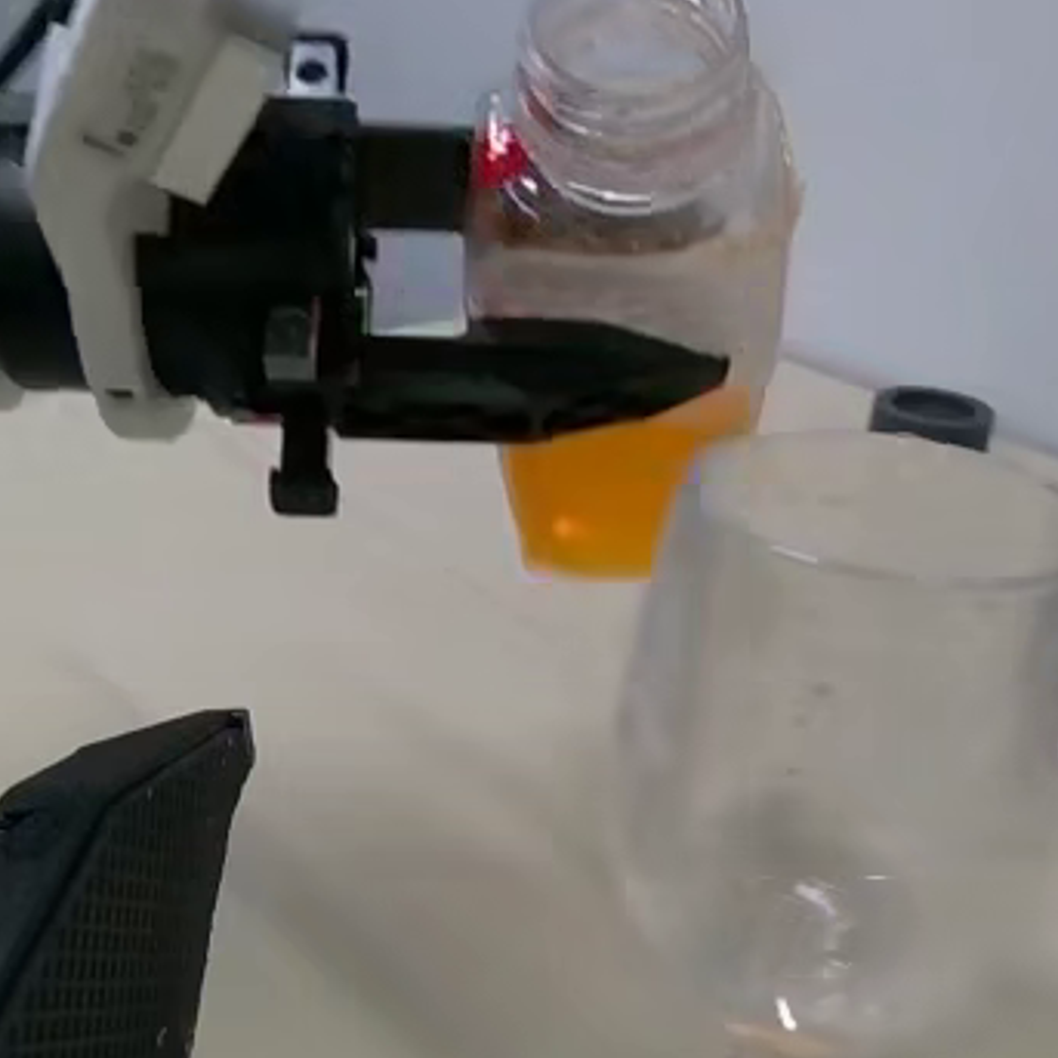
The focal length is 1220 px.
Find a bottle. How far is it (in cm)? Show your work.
Position in the image: (630, 186)
Edge pixels: (467, 238), (785, 282)
Size in pixels = √((785 − 467)² + (282 − 238)²) = 321 px
Real size ≈ 5.9 cm
Depth = focal length × real size ÷ size in pixels = 1220 × 5.9 ÷ 321 = 22.4 cm
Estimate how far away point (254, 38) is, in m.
0.162
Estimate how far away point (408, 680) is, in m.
0.437
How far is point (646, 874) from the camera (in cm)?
18.5
